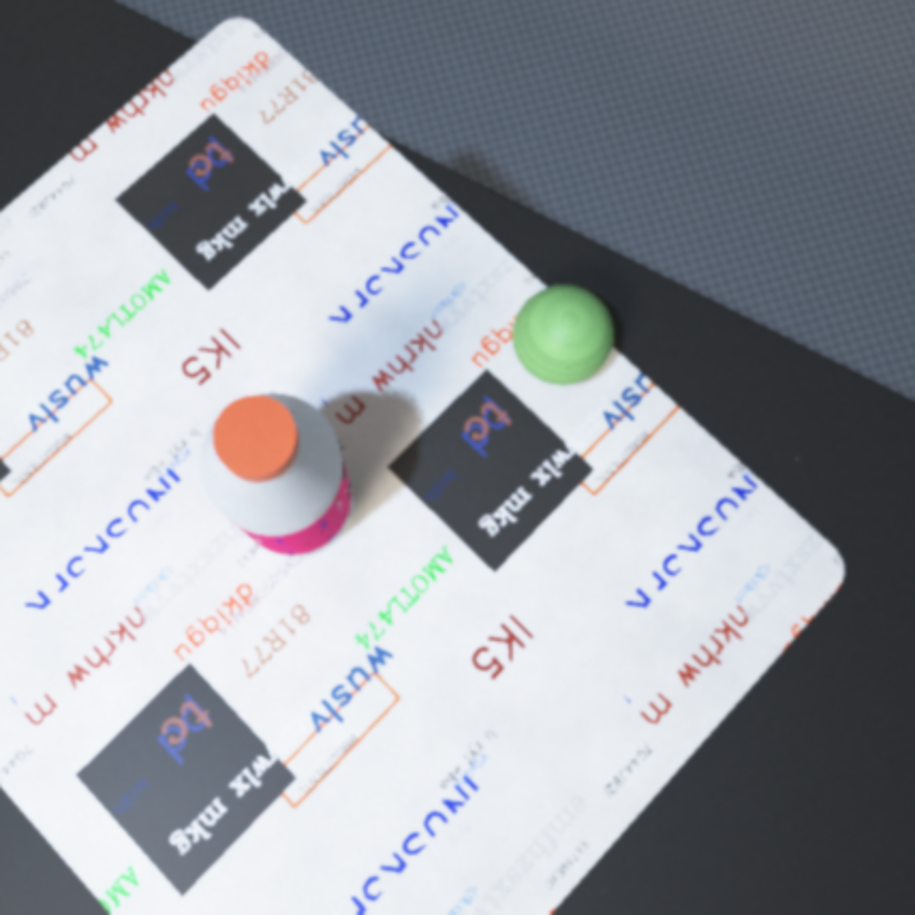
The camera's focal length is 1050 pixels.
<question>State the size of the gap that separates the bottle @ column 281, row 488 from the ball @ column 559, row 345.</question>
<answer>Roughly 10 cm.</answer>
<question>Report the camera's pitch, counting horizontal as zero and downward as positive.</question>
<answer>Roughly 79°.</answer>
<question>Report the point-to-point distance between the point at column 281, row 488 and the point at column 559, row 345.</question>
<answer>Roughly 17 cm.</answer>
